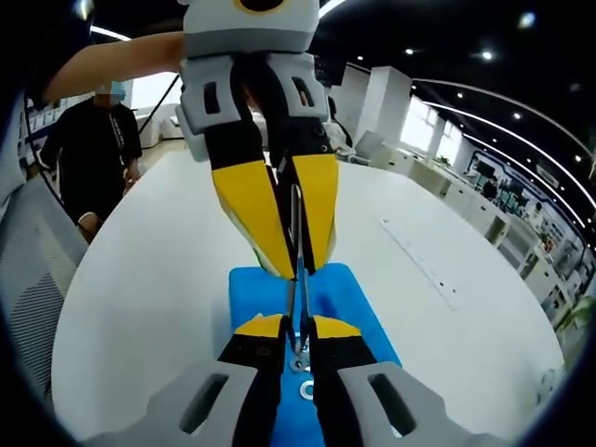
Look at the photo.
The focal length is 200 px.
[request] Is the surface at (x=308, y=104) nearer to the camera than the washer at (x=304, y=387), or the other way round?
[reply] the surface at (x=308, y=104)
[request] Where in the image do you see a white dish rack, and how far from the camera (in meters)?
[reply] No white dish rack in view, so I can't say.
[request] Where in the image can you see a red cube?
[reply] I can't spot any red cube.
